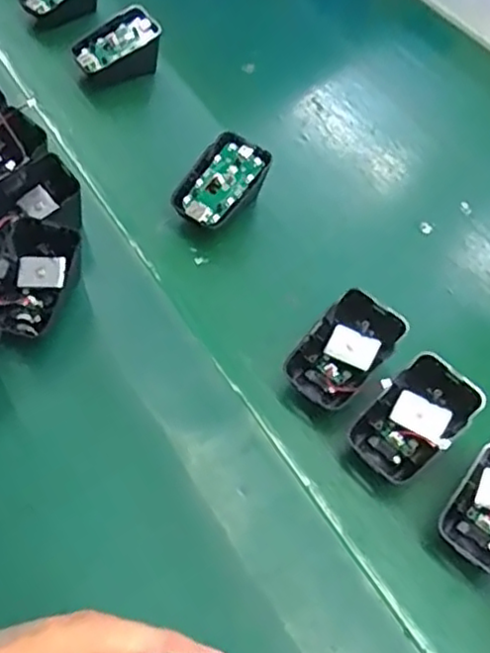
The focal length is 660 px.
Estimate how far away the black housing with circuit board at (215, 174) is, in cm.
45.9
